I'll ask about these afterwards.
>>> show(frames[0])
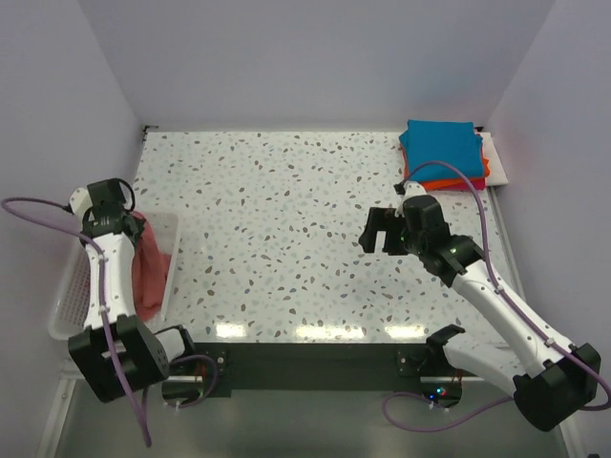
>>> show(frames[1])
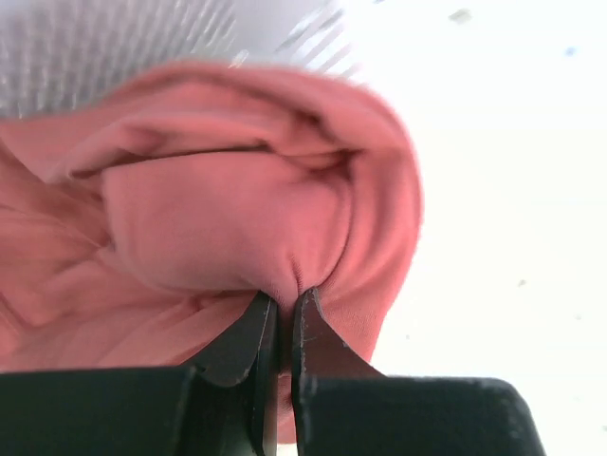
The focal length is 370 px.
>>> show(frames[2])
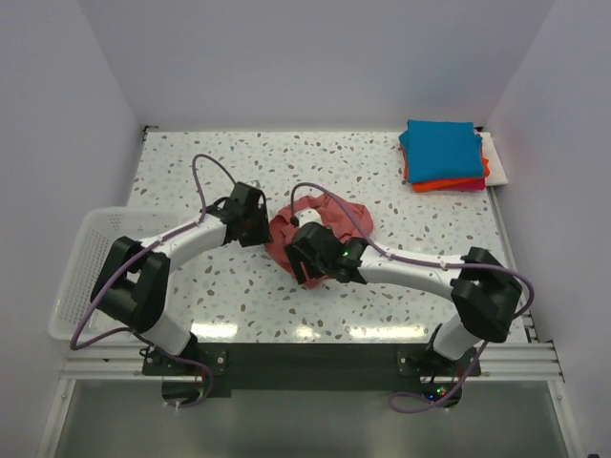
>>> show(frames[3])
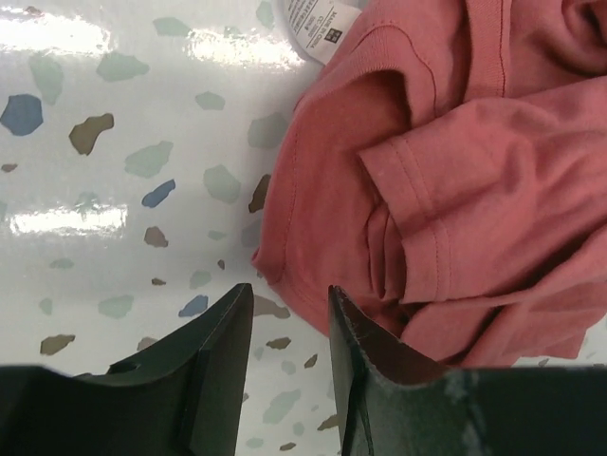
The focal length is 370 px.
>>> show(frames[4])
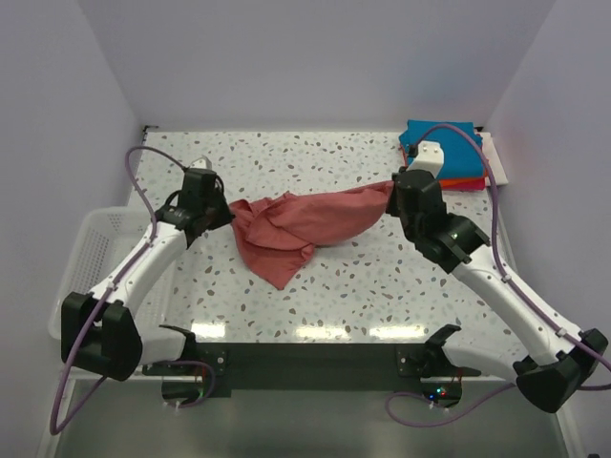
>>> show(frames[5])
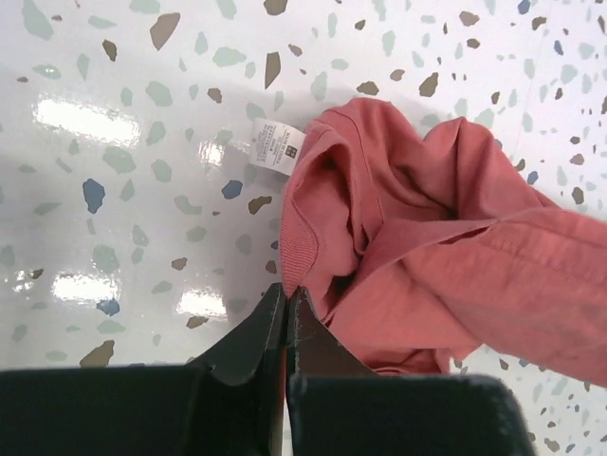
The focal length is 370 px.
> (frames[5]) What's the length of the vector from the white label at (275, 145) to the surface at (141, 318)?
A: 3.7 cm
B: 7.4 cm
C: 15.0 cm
C
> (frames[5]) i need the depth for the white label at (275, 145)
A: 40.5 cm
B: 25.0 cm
B
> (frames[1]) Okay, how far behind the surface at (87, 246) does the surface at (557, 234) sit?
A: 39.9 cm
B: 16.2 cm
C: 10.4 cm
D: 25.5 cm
B
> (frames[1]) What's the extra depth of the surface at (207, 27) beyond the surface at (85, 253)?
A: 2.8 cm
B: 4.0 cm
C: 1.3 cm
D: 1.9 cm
B
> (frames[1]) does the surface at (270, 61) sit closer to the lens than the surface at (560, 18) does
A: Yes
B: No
A
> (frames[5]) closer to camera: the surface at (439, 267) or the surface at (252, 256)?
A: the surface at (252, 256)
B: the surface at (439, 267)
B
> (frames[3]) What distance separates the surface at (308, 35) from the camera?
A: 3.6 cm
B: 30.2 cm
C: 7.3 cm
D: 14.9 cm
D
